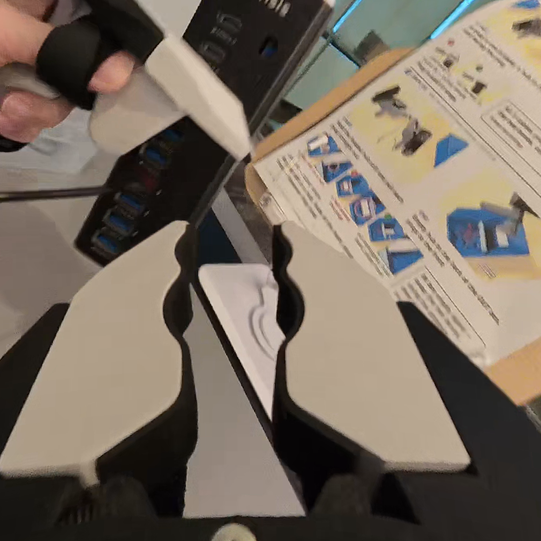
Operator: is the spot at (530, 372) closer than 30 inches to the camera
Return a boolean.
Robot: true
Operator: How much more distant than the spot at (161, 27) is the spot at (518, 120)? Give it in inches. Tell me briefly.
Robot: About 9.4 inches further away.
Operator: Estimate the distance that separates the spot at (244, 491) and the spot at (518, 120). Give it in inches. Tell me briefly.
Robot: Roughly 16.2 inches.
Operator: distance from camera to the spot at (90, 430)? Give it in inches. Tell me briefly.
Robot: I'd say 2.6 inches.
